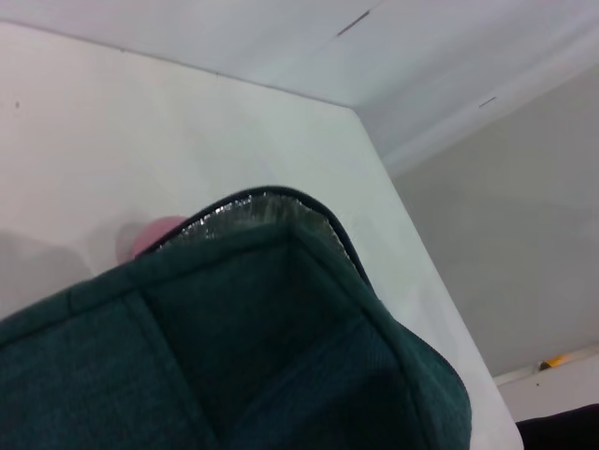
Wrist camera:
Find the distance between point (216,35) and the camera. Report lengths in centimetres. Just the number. 50.5
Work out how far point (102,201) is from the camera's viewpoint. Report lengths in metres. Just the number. 0.376
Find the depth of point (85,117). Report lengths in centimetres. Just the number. 40.0
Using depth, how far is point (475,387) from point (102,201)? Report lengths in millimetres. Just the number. 598
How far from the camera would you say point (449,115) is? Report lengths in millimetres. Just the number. 1108
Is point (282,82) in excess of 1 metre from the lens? nope
